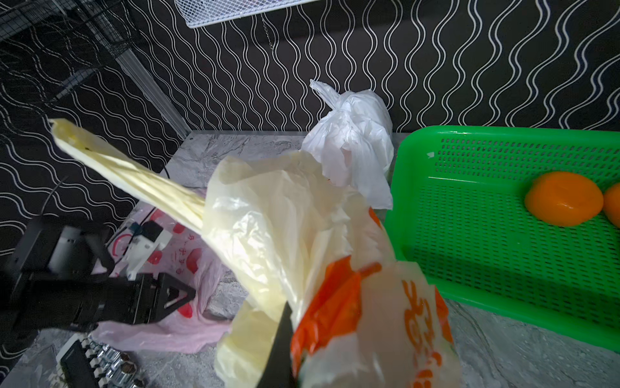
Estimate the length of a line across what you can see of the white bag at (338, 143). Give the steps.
True size ≈ 15.4 cm
Opposite edges: (304, 139), (393, 150)
Size in the image = sqrt((393 - 304)^2 + (150 - 139)^2) = 90 px
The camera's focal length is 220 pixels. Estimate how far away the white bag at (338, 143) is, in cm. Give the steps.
Depth = focal length * true size / size in the image = 220 * 15.4 / 90 = 37.6 cm
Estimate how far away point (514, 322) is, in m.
0.296
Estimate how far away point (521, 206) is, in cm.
37.1
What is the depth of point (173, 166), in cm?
69.0
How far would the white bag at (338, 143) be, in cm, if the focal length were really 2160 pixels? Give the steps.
Depth = focal length * true size / size in the image = 2160 * 15.4 / 90 = 369.6 cm
